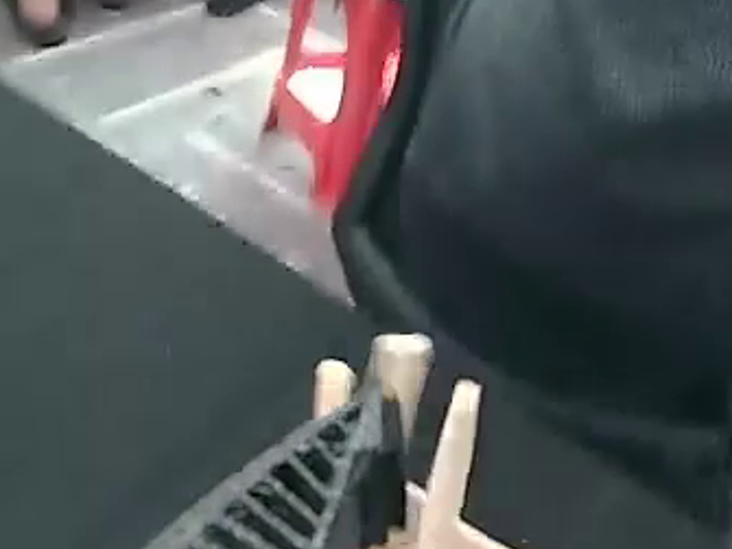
Question: How far away does pixel <368, 187> sit from the point where this was shot? Report lengths in cm. Number only.
Answer: 74.9

Question: How far away does pixel <154, 342> sit from the point where this was shot? Report lengths in cm. Number only.
Answer: 43.0

Question: How far away does pixel <300, 246> sit from the point where this was shot? Report lengths in cm. Number only.
Answer: 155.5

Question: How far away does pixel <315, 204> sit from the point where this was shot? Report lengths in cm. Number only.
Answer: 163.7

Question: How far away does pixel <130, 412> sit from the point where this was shot? Report lengths in cm. Number only.
Answer: 40.2

Question: How far away does pixel <64, 547> sit from the point where this was shot? Report lengths in cm. Number only.
Answer: 35.6

